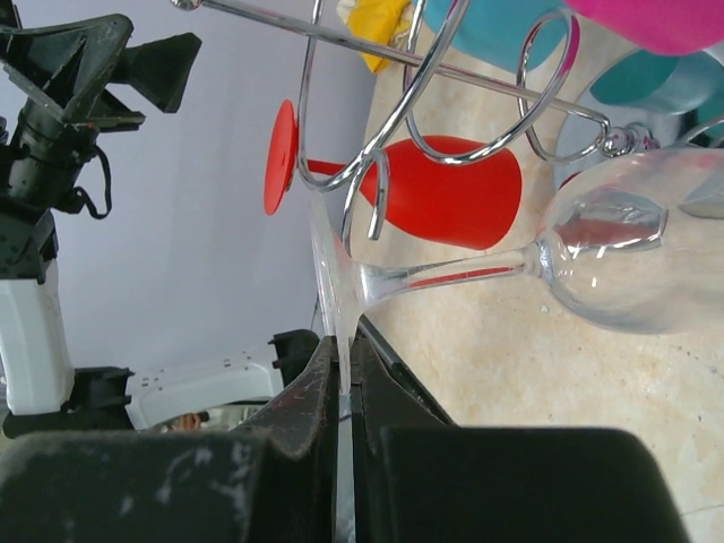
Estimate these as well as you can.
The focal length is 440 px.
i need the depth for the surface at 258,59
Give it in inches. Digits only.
29.9

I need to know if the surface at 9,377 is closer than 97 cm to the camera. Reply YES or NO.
YES

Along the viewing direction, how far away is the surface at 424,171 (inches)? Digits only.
11.6

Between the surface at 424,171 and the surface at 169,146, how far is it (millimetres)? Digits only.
615

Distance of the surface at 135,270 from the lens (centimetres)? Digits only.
81.1

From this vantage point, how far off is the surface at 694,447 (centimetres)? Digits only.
26.6

